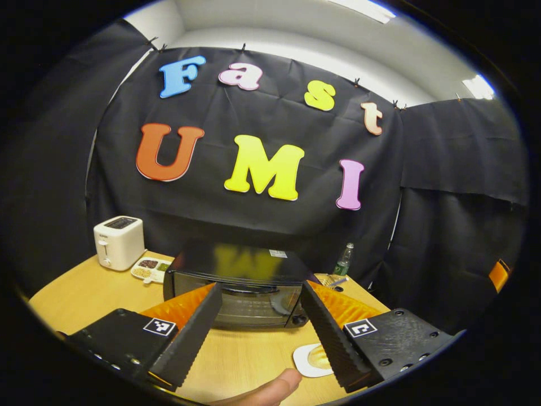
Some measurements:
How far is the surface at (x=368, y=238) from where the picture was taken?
37.3 inches
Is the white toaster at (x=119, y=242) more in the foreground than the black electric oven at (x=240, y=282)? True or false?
False
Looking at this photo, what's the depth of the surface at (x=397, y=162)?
36.8 inches
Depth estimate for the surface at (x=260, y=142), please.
32.1 inches
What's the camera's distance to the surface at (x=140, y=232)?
22.5 inches
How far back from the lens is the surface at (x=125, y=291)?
13.5 inches
